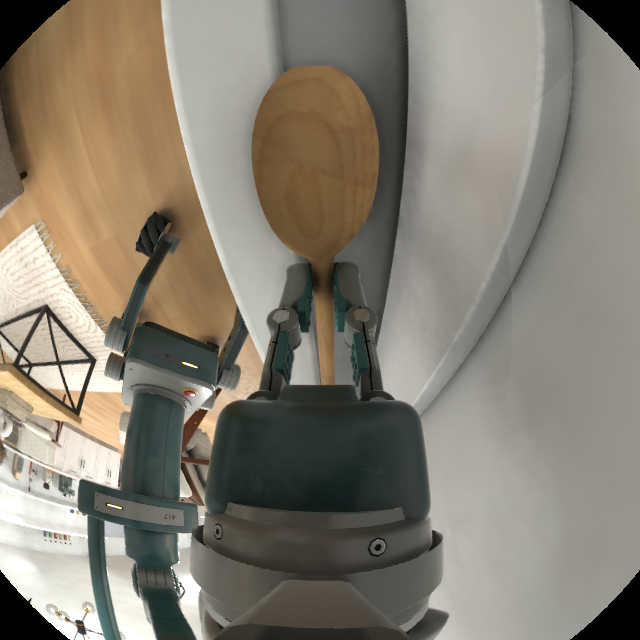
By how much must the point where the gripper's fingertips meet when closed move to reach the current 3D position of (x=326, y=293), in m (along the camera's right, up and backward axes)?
(0.002, -0.002, -0.005)

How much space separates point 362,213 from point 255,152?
0.169 ft

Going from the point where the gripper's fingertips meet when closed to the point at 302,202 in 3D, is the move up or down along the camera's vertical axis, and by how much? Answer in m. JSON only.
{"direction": "up", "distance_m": 0.032}

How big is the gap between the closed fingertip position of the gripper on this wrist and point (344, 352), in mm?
129

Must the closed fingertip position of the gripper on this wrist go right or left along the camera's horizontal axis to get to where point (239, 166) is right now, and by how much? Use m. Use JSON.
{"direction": "left", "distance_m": 0.041}

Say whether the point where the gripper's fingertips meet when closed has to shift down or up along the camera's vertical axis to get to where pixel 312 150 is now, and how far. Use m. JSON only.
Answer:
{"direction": "up", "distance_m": 0.048}

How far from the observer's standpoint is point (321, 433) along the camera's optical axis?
54 millimetres

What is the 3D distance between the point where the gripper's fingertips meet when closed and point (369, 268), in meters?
0.058

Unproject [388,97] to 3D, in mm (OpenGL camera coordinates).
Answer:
(33, 109, -81)

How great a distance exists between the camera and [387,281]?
0.573ft

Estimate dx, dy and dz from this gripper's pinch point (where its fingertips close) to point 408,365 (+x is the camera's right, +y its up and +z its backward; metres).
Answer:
(0.054, -0.044, -0.026)

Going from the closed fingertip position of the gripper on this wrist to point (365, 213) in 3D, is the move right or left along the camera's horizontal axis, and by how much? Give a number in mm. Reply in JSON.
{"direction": "right", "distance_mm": 18}

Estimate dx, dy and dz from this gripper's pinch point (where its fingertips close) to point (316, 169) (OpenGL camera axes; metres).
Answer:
(-0.003, 0.043, 0.036)

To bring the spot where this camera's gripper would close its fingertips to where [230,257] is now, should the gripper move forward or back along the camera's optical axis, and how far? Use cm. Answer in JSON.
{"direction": "forward", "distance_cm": 1.8}

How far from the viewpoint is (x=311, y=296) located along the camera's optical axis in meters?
0.119

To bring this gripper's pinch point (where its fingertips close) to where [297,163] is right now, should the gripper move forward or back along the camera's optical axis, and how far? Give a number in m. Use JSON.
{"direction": "back", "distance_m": 0.040}

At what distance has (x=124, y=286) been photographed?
0.802 meters

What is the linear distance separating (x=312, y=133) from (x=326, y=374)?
0.164 meters

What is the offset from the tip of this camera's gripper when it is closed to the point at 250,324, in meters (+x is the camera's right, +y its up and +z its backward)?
(-0.055, -0.019, -0.065)

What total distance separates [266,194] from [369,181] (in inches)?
1.63
